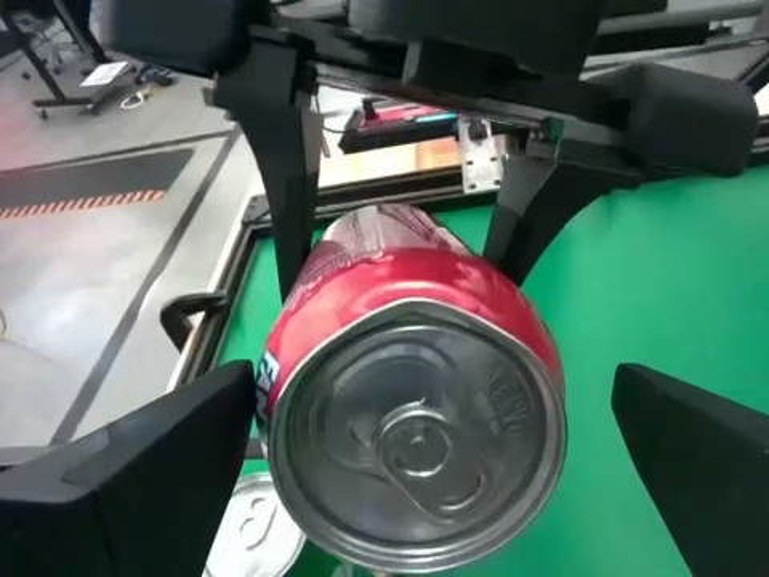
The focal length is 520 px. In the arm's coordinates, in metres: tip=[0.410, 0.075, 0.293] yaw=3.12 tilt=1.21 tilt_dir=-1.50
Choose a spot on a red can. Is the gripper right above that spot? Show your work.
Red can: at (409, 420)
Where the gripper would land: (437, 384)
Error right in the image ~ -0.005 m
Error up in the image ~ -0.014 m
Image right, in the arm's axes = (cos(yaw), sin(yaw)) = (cos(3.12), sin(3.12)) = (-1.000, 0.022)
Image up, in the arm's axes = (-sin(yaw), cos(yaw)) = (-0.022, -1.000)
Move = error right * image right + error up * image up = -0.005 * (-1.000, 0.022) + (-0.014) * (-0.022, -1.000) = (0.005, 0.014) m
Target = tip + move = (0.410, 0.075) + (0.005, 0.014) = (0.415, 0.089) m
Distance to move = sqrt(0.005**2 + 0.014**2) = 0.015 m
Lined up (within 0.02 m)? 0.015 < 0.02, so yes
